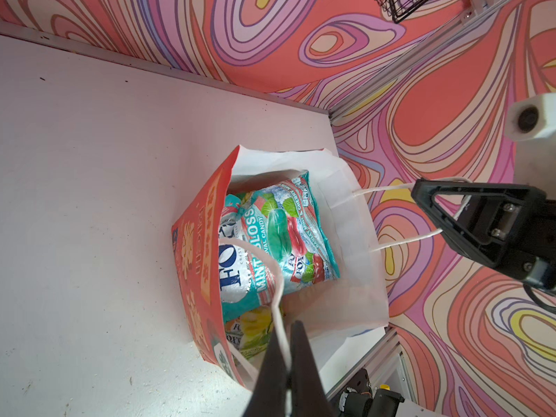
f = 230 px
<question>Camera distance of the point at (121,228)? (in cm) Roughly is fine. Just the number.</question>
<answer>37</answer>
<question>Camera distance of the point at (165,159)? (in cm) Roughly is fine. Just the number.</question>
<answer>44</answer>
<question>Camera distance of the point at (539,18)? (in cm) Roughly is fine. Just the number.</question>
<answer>47</answer>
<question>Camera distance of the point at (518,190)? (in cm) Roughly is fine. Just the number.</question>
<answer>18</answer>
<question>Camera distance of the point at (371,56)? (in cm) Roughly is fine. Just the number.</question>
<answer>64</answer>
